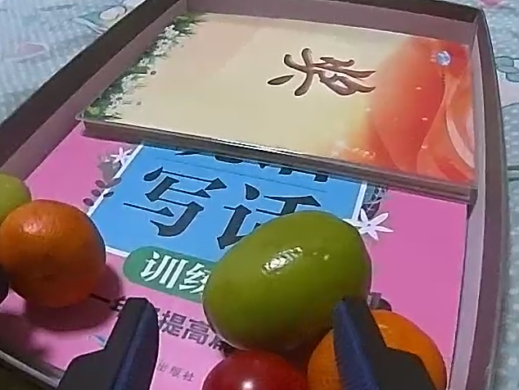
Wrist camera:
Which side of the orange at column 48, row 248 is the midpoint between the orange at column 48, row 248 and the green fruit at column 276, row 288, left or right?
right

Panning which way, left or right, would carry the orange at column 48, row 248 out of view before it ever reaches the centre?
right

